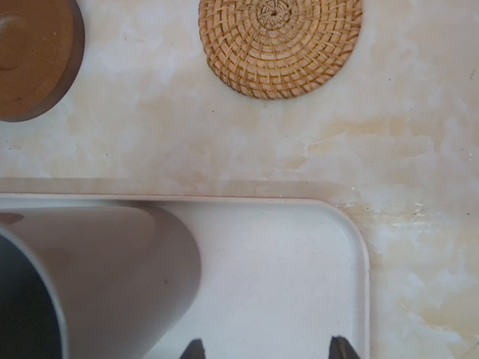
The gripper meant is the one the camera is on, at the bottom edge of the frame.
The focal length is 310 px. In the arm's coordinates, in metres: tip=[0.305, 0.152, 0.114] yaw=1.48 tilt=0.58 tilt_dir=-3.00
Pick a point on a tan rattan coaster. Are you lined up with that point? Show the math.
Tan rattan coaster: pixel (282, 0)
Going straight down, the gripper lands at: (286, 282)
Error right in the picture ≈ -0.001 m
Error up in the picture ≈ 0.170 m
Picture right, in the arm's axes = (cos(yaw), sin(yaw)) = (cos(1.48), sin(1.48)) = (0.091, 0.996)
Picture up, in the arm's axes = (-sin(yaw), cos(yaw)) = (-0.996, 0.091)
Move = error right · picture right + error up · picture up = -0.001 · (0.091, 0.996) + 0.170 · (-0.996, 0.091) = (-0.169, 0.014) m
Goal = tip + move = (0.305, 0.152) + (-0.169, 0.014) = (0.136, 0.166) m
Distance to move = √((-0.169)² + 0.014²) = 0.170 m
Lined up (within 0.02 m)? 0.170 ≥ 0.02, so no
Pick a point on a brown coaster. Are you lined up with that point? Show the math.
Brown coaster: pixel (13, 29)
Going straight down, the gripper lands at: (286, 282)
Error right in the picture ≈ -0.199 m
Error up in the picture ≈ 0.167 m
Picture right, in the arm's axes = (cos(yaw), sin(yaw)) = (cos(1.48), sin(1.48)) = (0.091, 0.996)
Picture up, in the arm's axes = (-sin(yaw), cos(yaw)) = (-0.996, 0.091)
Move = error right · picture right + error up · picture up = -0.199 · (0.091, 0.996) + 0.167 · (-0.996, 0.091) = (-0.184, -0.183) m
Goal = tip + move = (0.305, 0.152) + (-0.184, -0.183) = (0.121, -0.031) m
Distance to move = √((-0.184)² + (-0.183)²) = 0.260 m
Lined up (within 0.02 m)? 0.260 ≥ 0.02, so no
